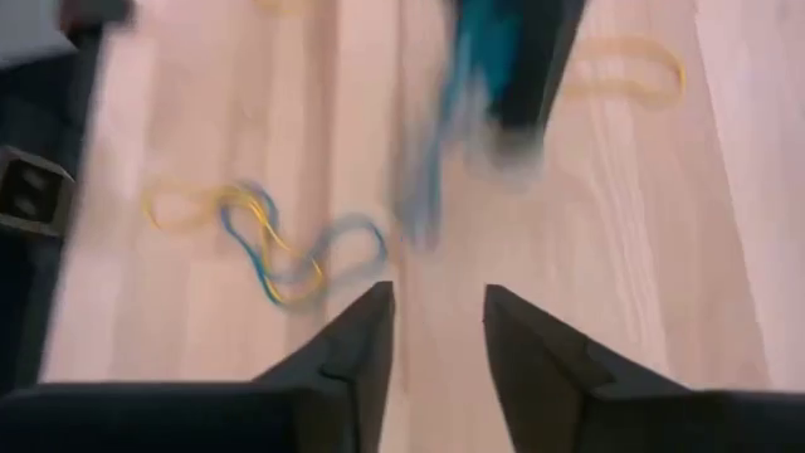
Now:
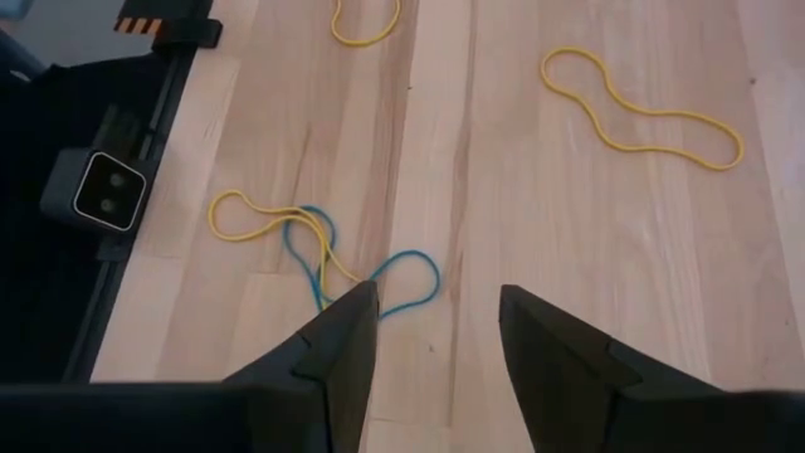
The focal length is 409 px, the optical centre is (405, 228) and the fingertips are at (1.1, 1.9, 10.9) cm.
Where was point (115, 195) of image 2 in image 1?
[34, 196]
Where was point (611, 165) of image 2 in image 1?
[555, 113]
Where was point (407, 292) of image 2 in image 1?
[352, 262]
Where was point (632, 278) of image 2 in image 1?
[579, 226]
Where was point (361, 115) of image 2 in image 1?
[290, 86]
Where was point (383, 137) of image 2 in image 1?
[315, 107]
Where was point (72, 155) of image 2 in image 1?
out of view
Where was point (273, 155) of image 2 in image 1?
[203, 137]
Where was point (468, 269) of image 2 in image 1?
[413, 234]
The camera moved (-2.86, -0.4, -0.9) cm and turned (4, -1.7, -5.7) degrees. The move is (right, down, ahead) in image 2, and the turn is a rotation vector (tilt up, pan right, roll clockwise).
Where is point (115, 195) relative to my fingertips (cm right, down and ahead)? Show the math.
Match in image 1: (34, 196)
Lens distortion: small
With the camera's turn undone = (34, 196) rotated by (-4, 1.7, 5.7) degrees = (61, 190)
Disparity in x = 61 - 115 = -54 px
Pixels from centre = 61 - 405 = -344 px
Depth = (focal length * move right - pixels from centre * move ahead) / disparity = (409 * (-2.86) - (-344) * (-0.9)) / (-54) = (-1169.74 - 309.6) / (-54) = -1479.34 / (-54) = 27.4 cm
Right of the camera: about -19.7 cm
Down from the camera: about -2.3 cm
From the fingertips = (right, down, depth) - fingertips = (-19.7, -2.3, 27.4) - (1.1, 1.9, 10.9) = (-20.8, -4.2, 16.5) cm
If I closed now, would that point be between the fingertips? no
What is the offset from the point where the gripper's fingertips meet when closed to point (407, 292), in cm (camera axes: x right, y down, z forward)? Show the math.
Match in image 1: (352, 262)
Lens distortion: small
With the camera's turn undone = (352, 262) rotated by (-4, 1.7, 5.7) degrees = (359, 286)
Disparity in x = 359 - 407 = -48 px
Pixels from centre = 359 - 405 = -46 px
Depth = (focal length * move right - pixels from centre * move ahead) / disparity = (409 * (-2.86) - (-46) * (-0.9)) / (-48) = (-1169.74 - 41.4) / (-48) = -1211.14 / (-48) = 25.2 cm
Right of the camera = (x - centre x) * depth / focal length = (407 - 405) * 25.2 / 409 = 0.1 cm
Down from the camera = (y - centre y) * depth / focal length = (292 - 228) * 25.2 / 409 = 3.9 cm
From the fingertips = (right, down, depth) - fingertips = (0.1, 3.9, 25.2) - (1.1, 1.9, 10.9) = (-1.0, 2.0, 14.3) cm
If I closed now, would that point be between the fingertips? no
